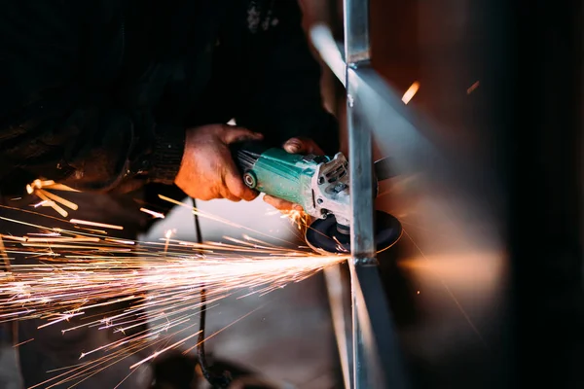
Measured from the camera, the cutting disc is 106.6 centimeters away.
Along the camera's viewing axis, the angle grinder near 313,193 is 107.9 centimeters out.
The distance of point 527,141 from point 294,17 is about 55.5 centimeters.
